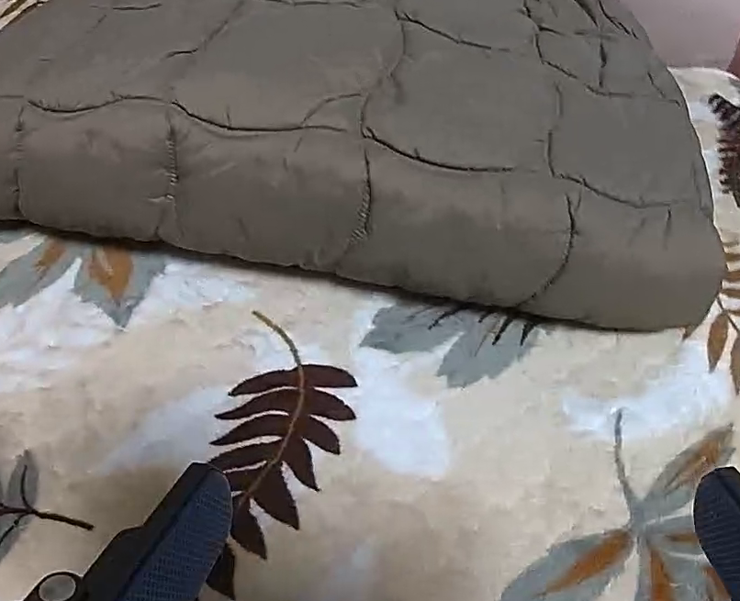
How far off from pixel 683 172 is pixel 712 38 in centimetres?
41.5

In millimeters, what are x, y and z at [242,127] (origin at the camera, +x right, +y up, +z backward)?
(-62, 81, -255)

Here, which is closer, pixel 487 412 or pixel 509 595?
pixel 509 595

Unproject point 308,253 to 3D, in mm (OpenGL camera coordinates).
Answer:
(-31, 23, -280)

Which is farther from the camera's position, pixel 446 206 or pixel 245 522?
pixel 446 206

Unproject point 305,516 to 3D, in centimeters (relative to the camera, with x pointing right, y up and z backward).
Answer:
(-3.0, -9.0, -22.6)

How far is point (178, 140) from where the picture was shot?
256 millimetres

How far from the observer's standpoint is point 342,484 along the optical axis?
23.7 cm

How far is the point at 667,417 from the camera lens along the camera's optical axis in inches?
10.47

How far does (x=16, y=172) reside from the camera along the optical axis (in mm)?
265

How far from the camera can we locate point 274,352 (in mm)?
281

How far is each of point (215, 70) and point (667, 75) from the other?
0.321m

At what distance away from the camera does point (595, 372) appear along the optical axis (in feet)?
0.947

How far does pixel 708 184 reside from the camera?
29.3 cm

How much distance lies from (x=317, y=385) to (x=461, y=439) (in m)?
0.074

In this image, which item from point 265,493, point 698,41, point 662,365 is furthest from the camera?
point 698,41

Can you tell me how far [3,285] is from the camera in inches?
11.41

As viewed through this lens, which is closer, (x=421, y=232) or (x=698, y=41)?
(x=421, y=232)

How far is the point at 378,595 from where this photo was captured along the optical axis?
0.672 ft

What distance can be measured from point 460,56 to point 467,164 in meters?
0.080

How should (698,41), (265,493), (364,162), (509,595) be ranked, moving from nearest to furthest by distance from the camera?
(509,595), (265,493), (364,162), (698,41)

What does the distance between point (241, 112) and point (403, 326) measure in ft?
0.455

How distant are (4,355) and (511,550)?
27.4 cm
